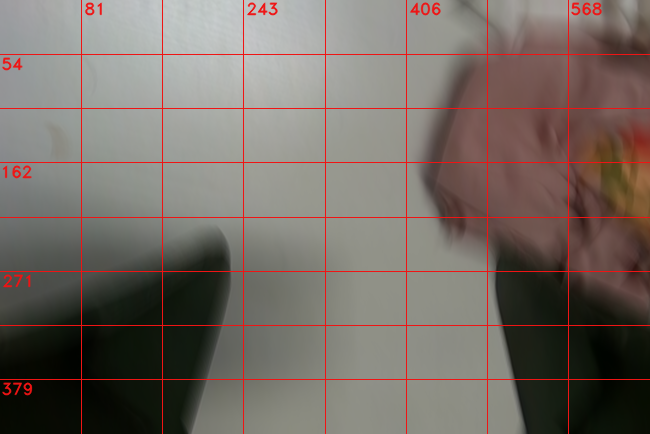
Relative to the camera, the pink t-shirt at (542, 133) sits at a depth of 286 millimeters.
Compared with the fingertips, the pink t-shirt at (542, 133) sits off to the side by 104 millimeters to the right.
